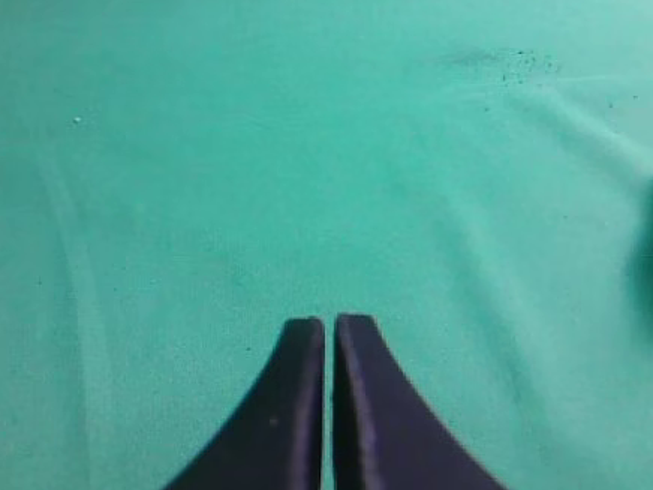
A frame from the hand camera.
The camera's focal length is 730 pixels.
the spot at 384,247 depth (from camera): 0.327 metres
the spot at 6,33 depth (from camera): 0.503 metres
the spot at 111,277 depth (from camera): 0.333 metres
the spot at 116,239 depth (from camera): 0.351 metres
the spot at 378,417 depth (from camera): 0.088 metres
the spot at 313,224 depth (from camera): 0.341 metres
